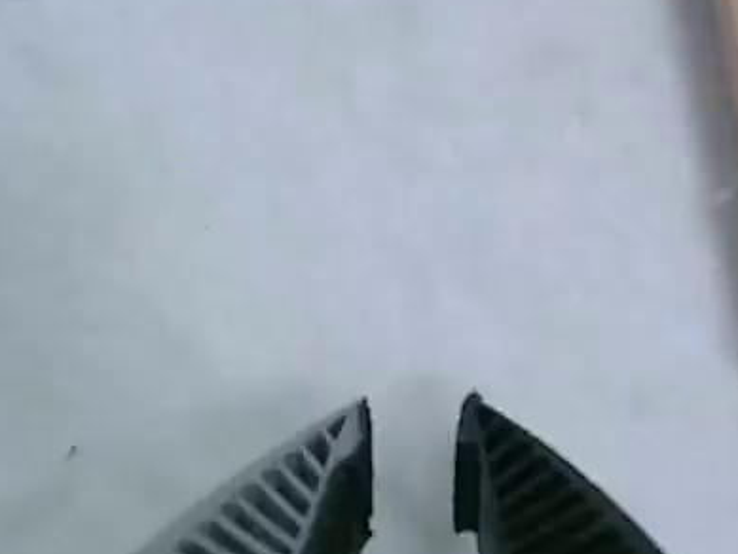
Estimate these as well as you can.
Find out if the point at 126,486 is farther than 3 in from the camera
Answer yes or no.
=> Yes.
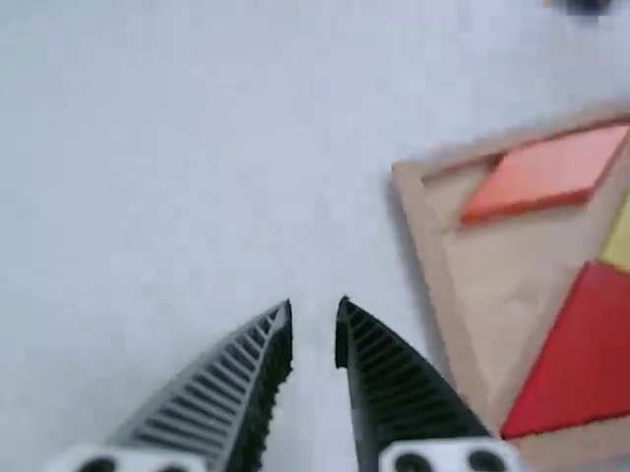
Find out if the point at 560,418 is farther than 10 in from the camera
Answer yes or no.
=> No.
